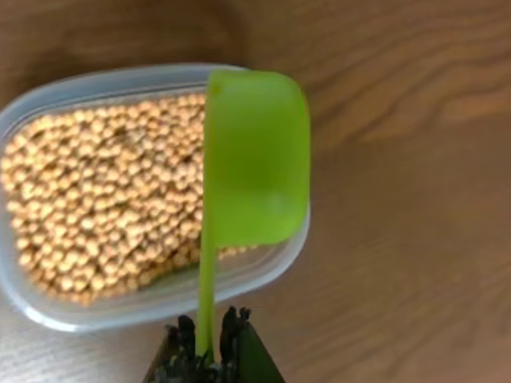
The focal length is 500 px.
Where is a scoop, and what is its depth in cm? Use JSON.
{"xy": [258, 125], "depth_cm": 10.7}
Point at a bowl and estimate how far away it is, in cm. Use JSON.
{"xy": [119, 87], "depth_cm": 24.2}
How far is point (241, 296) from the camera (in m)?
0.33
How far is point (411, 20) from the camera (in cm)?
35.9
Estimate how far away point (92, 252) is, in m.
0.24
